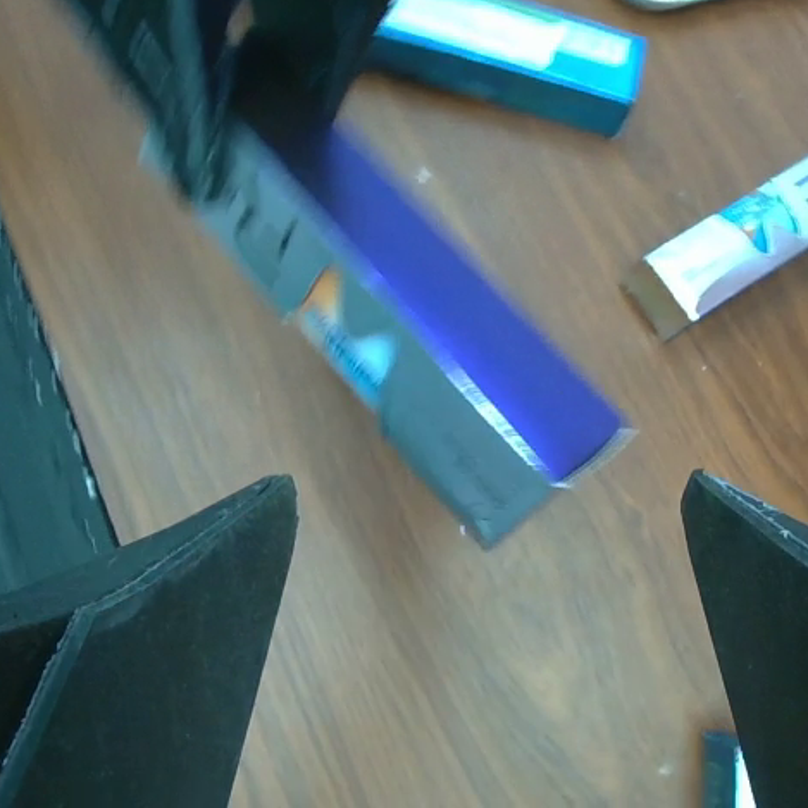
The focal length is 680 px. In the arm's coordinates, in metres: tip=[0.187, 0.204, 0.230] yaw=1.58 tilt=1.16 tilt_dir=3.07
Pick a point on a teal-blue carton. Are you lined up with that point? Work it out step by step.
Teal-blue carton: pixel (467, 40)
Spot straight below the gripper: (454, 520)
Error right in the picture ~ 0.016 m
Error up in the picture ~ 0.290 m
Picture right, in the arm's axes = (cos(yaw), sin(yaw)) = (cos(1.58), sin(1.58)) = (-0.009, 1.000)
Picture up, in the arm's axes = (-sin(yaw), cos(yaw)) = (-1.000, -0.009)
Move = error right * picture right + error up * picture up = 0.016 * (-0.009, 1.000) + 0.290 * (-1.000, -0.009) = (-0.290, 0.013) m
Target = tip + move = (0.187, 0.204) + (-0.290, 0.013) = (-0.103, 0.217) m
Length of the move = sqrt((-0.290)**2 + 0.013**2) = 0.290 m
Lined up (within 0.02 m)? 0.290 >= 0.02, so no
